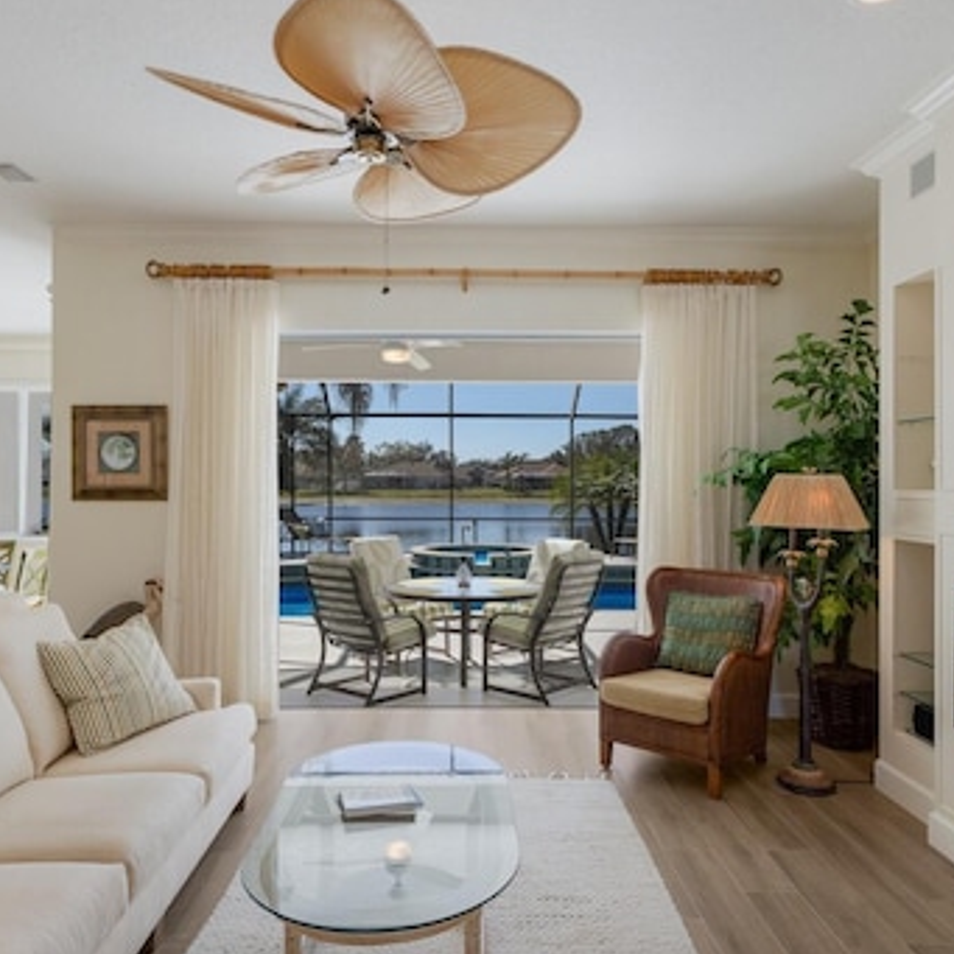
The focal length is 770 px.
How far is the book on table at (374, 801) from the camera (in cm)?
251.6
